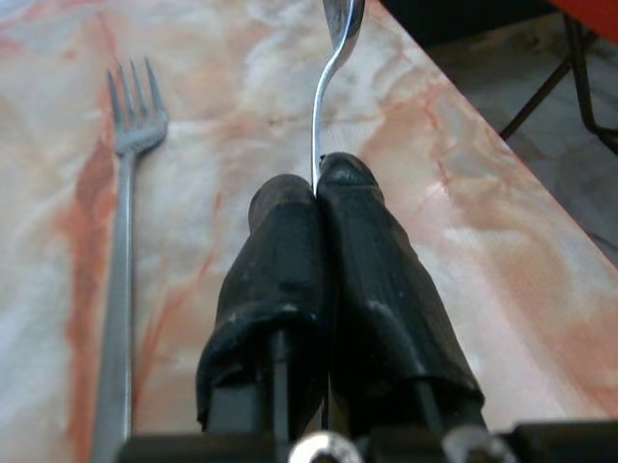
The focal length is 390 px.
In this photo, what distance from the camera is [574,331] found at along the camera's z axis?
97 millimetres

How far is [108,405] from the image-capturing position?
102 mm

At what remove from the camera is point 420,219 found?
0.416 ft

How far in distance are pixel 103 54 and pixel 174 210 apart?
0.649 ft

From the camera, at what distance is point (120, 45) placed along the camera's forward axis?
0.283 m

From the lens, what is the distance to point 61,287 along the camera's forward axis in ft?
0.438

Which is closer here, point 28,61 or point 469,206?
point 469,206

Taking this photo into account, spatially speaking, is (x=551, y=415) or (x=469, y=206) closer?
(x=551, y=415)

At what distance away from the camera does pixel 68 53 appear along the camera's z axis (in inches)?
11.65

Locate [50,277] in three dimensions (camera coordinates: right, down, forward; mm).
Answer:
(-91, 18, 138)

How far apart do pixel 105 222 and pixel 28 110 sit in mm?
147

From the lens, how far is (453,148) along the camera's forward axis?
0.481 feet

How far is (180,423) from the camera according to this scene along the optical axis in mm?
97

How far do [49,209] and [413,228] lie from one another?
0.150m

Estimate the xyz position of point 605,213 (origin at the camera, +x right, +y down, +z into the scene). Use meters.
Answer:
(0.647, -0.026, 0.833)

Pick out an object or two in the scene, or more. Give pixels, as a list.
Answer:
- spoon (333, 58)

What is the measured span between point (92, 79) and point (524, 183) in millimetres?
260

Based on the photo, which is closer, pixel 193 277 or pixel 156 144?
pixel 193 277
